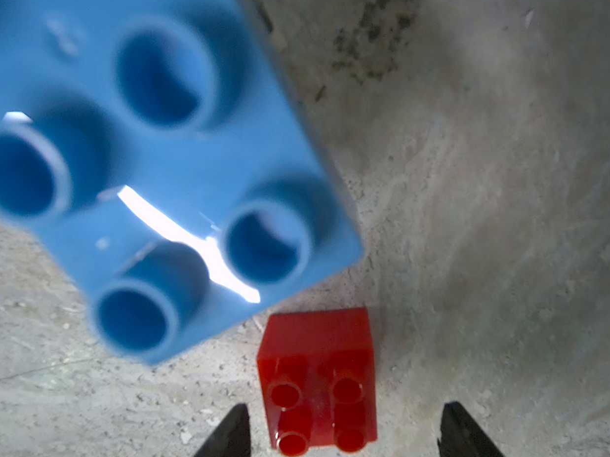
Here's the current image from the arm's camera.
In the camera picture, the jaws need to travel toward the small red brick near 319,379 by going up.
